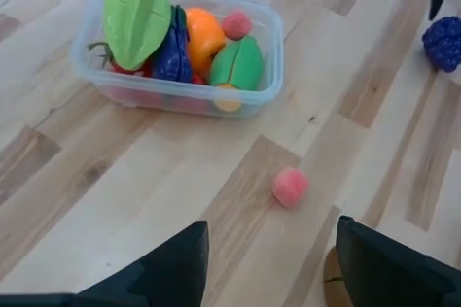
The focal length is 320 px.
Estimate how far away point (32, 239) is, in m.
0.232
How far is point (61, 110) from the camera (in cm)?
28.4
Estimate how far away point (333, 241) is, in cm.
26.7
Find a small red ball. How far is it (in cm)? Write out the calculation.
Position in the image: (236, 24)
Opposite edges: (224, 32), (249, 17)
Size in the image = √((249 − 224)² + (32 − 17)²) = 29 px
True size ≈ 3.0 cm
Distance from the camera = focal length × true size ÷ size in the image = 320 × 3.0 ÷ 29 = 33.1 cm
